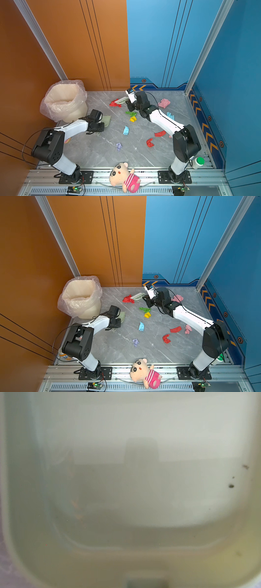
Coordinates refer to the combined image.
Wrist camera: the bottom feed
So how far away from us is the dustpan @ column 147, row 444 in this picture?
3.6 inches.
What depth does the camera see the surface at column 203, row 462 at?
3.6 inches.
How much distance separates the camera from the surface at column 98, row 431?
3.7 inches.
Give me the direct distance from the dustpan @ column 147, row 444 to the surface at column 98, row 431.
1.1 inches.
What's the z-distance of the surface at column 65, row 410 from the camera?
3.7 inches.
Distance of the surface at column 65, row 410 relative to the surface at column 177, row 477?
2.8 inches.
